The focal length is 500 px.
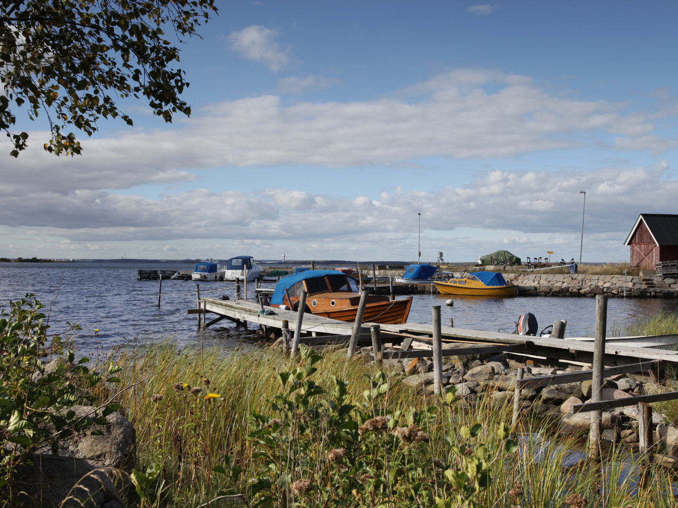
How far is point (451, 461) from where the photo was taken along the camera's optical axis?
298cm

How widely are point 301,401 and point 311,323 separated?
12615 mm

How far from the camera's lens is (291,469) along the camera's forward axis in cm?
258

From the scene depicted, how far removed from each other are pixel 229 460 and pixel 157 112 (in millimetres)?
4588

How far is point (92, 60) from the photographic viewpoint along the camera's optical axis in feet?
18.2

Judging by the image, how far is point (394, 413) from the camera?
2.68 meters

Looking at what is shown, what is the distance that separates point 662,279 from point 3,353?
48.9 metres

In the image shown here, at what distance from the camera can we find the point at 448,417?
3.01 m

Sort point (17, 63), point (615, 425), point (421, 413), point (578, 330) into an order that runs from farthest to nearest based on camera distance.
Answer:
1. point (578, 330)
2. point (615, 425)
3. point (17, 63)
4. point (421, 413)

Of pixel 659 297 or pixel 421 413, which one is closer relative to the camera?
pixel 421 413

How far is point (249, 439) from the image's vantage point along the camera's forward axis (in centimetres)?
275

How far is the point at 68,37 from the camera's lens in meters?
5.35

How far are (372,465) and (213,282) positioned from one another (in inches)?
2618

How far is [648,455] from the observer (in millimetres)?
6189

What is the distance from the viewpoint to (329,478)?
263cm

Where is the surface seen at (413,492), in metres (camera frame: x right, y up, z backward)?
(0.34, -1.10, -2.26)

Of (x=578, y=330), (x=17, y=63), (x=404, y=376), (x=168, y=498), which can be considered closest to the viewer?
(x=168, y=498)

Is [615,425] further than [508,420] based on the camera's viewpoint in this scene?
Yes

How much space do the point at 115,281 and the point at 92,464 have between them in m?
75.0

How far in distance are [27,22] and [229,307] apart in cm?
1634

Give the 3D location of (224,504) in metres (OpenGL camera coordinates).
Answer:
(-0.74, -1.62, -3.21)

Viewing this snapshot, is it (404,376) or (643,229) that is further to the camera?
(643,229)

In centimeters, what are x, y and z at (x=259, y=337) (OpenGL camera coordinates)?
(-326, -346, -2042)
